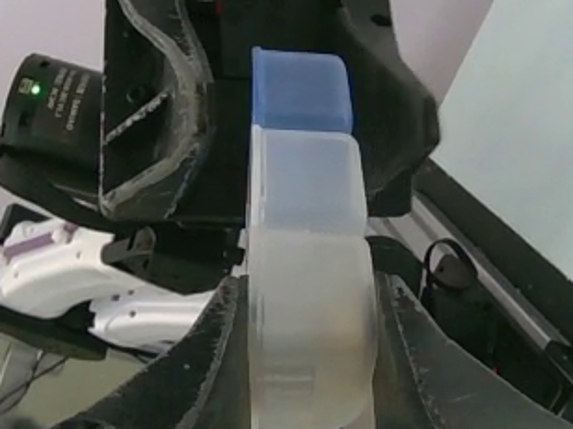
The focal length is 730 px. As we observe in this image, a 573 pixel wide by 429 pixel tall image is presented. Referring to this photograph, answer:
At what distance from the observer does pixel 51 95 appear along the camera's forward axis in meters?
0.31

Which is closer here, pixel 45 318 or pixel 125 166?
pixel 125 166

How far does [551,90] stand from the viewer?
58.2cm

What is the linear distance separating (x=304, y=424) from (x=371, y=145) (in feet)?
0.29

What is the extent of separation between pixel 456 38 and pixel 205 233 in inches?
19.70

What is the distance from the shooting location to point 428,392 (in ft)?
0.30

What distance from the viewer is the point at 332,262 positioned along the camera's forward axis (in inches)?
5.33

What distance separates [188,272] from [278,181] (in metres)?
0.23

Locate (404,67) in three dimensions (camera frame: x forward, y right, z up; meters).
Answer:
(0.203, 0.033, 0.041)

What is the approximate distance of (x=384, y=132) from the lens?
193 millimetres

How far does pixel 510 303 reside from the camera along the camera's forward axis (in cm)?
54.9

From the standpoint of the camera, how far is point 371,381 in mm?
133

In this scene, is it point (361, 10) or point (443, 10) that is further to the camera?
point (443, 10)

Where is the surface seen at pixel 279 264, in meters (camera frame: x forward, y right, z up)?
(0.135, -0.001, -0.009)

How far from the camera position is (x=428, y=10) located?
757mm

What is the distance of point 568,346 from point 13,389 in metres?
0.58

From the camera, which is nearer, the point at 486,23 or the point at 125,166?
the point at 125,166
